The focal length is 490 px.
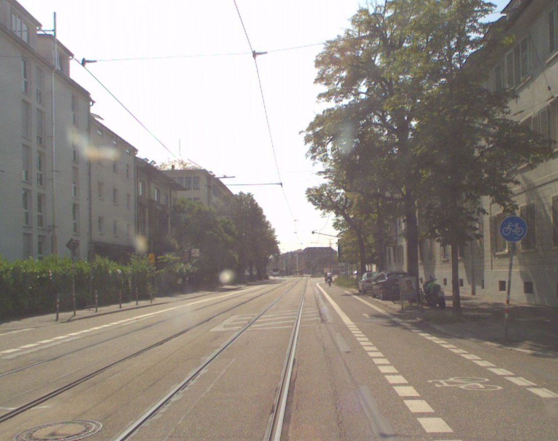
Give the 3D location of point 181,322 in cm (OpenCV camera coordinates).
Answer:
(-311, 331, 1575)

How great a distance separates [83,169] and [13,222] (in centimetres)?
1005

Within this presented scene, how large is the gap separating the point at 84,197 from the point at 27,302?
1996 centimetres

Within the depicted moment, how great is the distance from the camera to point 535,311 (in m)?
15.2

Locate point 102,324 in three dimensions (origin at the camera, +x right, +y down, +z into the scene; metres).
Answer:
(-5.68, 3.40, 15.92)

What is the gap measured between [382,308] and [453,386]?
46.7 ft

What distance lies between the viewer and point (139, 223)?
168ft

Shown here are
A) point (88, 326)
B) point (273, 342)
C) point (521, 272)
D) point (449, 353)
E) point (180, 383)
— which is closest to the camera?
point (180, 383)

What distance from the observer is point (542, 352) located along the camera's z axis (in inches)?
363

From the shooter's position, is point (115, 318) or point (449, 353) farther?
point (115, 318)

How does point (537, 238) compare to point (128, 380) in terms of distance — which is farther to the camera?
point (537, 238)

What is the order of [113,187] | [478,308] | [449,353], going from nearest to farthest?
[449,353], [478,308], [113,187]

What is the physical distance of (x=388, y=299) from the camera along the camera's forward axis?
83.7 ft

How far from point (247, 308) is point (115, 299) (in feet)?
35.4

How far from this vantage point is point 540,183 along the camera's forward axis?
1761 cm

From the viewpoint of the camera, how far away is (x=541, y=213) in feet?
57.7

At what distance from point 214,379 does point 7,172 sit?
88.7 feet

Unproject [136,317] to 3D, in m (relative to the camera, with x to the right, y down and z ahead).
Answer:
(-5.23, 3.61, 18.07)

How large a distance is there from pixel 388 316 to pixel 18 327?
12.5 metres

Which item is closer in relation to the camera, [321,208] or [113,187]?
[321,208]

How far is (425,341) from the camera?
10683 millimetres

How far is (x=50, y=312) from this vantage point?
845 inches

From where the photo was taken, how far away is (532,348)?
974 centimetres
